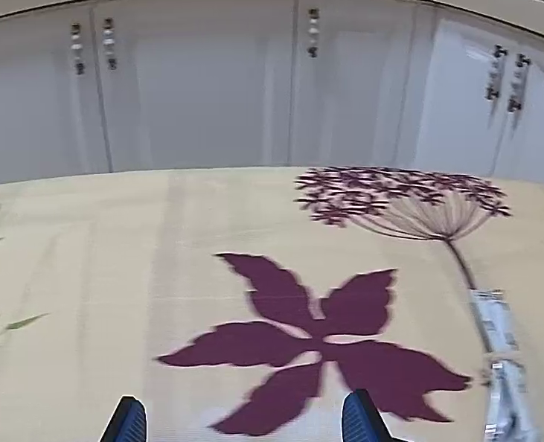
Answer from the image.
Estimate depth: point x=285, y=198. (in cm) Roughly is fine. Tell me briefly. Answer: The camera is separated from point x=285, y=198 by 31 centimetres.
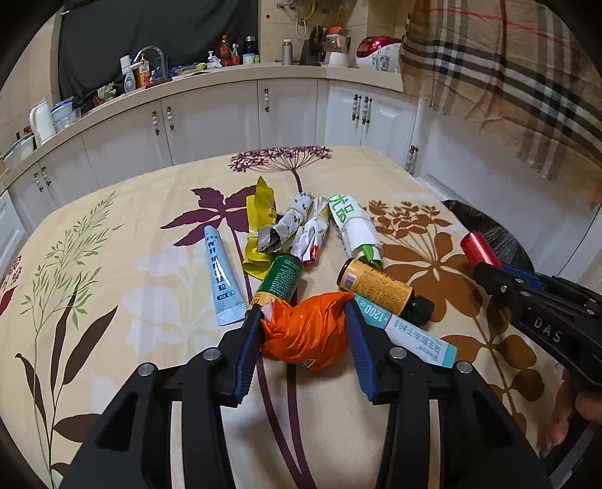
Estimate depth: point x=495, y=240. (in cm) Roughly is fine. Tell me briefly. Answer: The camera is separated from point x=495, y=240 by 37 centimetres.
